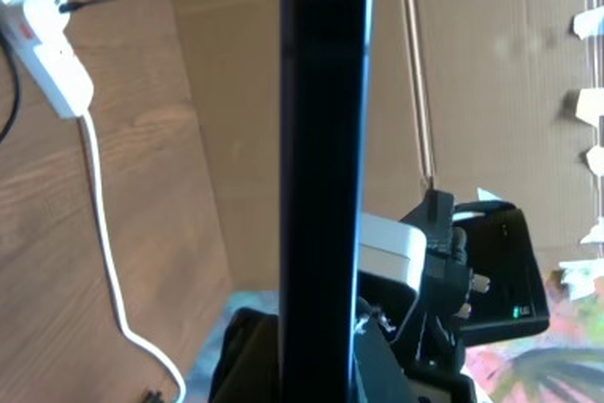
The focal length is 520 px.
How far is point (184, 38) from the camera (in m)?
1.008
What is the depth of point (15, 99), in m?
0.545
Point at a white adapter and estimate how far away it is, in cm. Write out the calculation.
Pixel: (24, 5)
Edge pixels: (12, 42), (59, 9)
Span in pixels = sqrt((59 - 12)^2 + (42 - 9)^2) = 57 px
True span ≈ 5.8 cm
Distance = focal length * true span / span in pixels = 520 * 5.8 / 57 = 52.9 cm
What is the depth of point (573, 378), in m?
1.071
